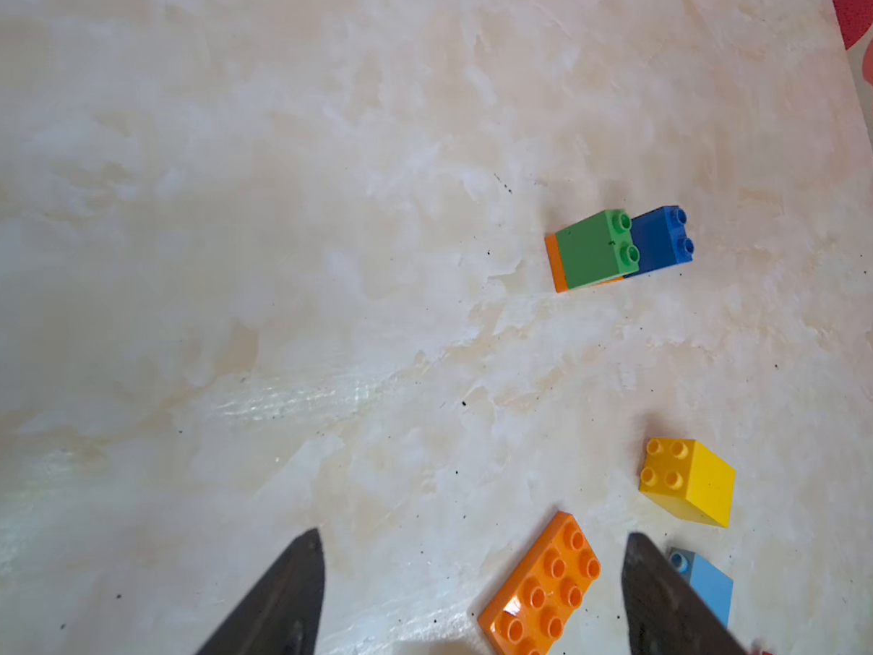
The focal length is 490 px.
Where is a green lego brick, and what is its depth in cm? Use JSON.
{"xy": [600, 256], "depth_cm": 25.0}
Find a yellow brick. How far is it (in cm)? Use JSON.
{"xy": [687, 478], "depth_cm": 26.4}
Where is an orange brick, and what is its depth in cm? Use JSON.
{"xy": [528, 611], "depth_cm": 21.8}
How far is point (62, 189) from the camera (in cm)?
16.9
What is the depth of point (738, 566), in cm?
31.7
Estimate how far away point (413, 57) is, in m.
0.262
